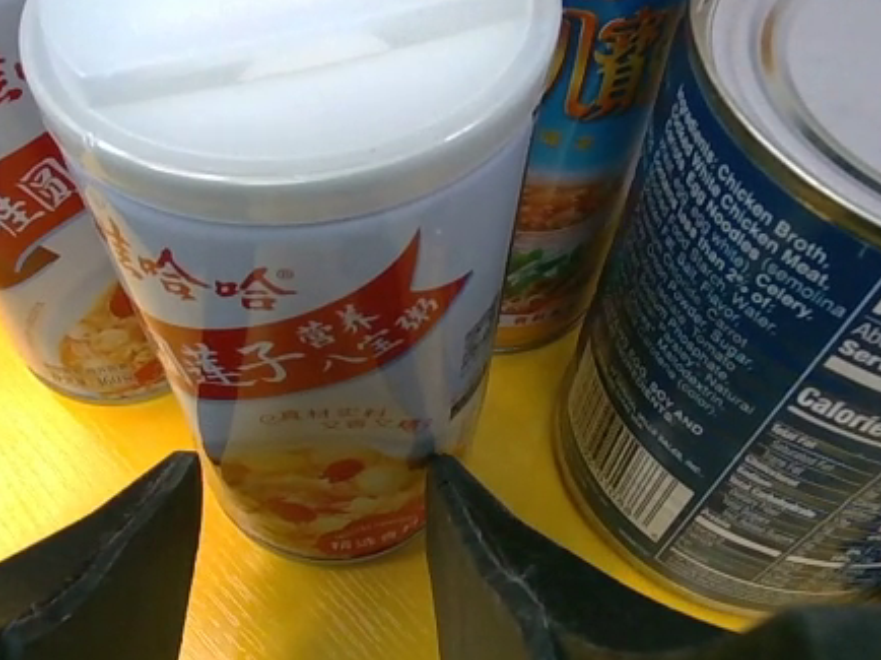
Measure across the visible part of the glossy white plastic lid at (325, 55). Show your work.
Actual size ~ 5.9 cm
Endpoints: (23, 55), (549, 55)
Apparent size = 549 - 23 = 526 px
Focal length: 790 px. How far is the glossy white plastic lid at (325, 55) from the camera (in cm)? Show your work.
Depth = focal length * actual size / apparent size = 790 * 5.9 / 526 = 8.9 cm
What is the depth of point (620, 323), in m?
0.139
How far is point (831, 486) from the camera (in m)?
0.118
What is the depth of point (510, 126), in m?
0.086
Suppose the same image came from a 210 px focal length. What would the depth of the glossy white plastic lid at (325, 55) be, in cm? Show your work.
Depth = focal length * actual size / apparent size = 210 * 5.9 / 526 = 2.4 cm
